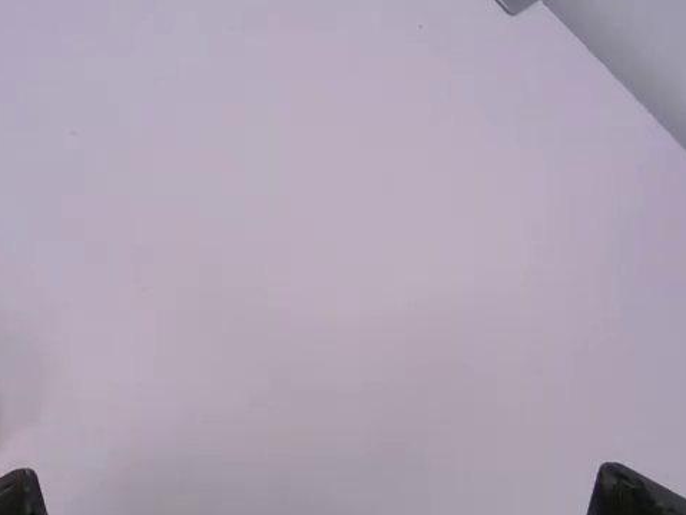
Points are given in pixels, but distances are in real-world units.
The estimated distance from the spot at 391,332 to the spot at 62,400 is 6 in.
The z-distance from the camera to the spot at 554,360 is 11 in.
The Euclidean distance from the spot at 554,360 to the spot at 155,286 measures 8 in.
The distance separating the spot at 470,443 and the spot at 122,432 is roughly 6 in.
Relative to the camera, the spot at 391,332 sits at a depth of 10 in.
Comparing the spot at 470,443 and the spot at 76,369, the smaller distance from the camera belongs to the spot at 76,369.
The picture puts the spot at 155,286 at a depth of 9 in.
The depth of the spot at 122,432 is 8 in.
